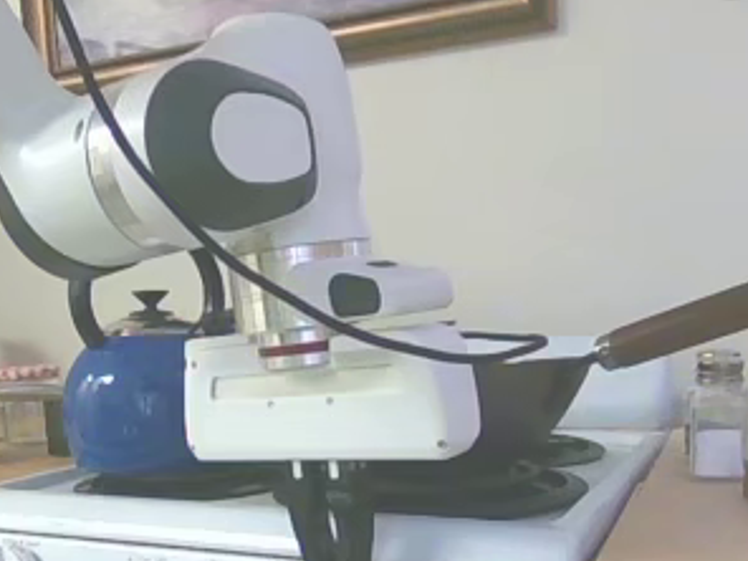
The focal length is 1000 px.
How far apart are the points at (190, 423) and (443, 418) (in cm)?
19.0
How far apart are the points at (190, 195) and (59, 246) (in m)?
0.107
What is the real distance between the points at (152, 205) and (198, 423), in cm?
19.2
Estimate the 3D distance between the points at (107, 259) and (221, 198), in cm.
9.5
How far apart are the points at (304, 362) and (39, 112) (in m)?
0.203
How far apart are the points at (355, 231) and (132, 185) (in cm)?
13.9
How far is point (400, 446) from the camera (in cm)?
54.9
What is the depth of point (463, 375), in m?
0.543
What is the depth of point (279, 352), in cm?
57.8
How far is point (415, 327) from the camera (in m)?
0.531
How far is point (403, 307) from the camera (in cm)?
52.3
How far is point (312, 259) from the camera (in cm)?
55.3
